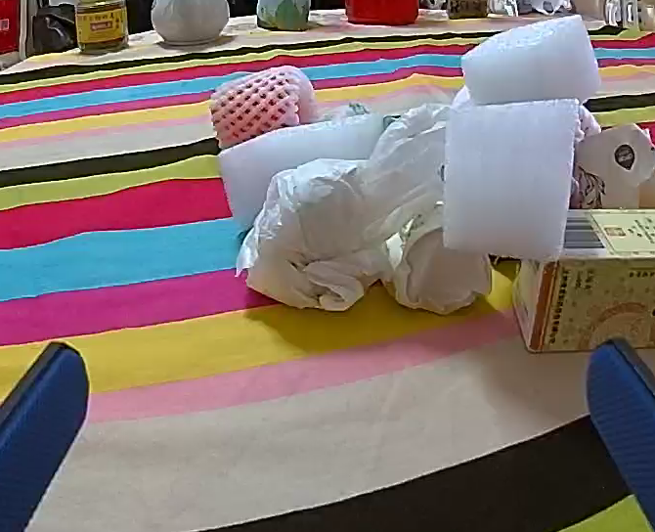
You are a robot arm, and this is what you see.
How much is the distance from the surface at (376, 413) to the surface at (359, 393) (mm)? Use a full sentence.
A straight line from the surface at (376, 413) to the surface at (359, 393) would be 14 millimetres long.
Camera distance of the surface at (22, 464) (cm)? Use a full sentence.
Measured from the camera, the surface at (22, 464) is 8.7 centimetres away.
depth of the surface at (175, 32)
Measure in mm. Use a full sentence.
From the viewpoint of this photo, the surface at (175, 32) is 877 millimetres away.
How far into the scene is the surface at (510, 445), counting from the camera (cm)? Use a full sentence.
Looking through the camera, the surface at (510, 445) is about 22.2 centimetres away.
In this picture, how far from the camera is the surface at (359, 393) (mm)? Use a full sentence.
The surface at (359, 393) is at a depth of 254 millimetres.
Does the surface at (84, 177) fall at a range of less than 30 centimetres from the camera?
No.
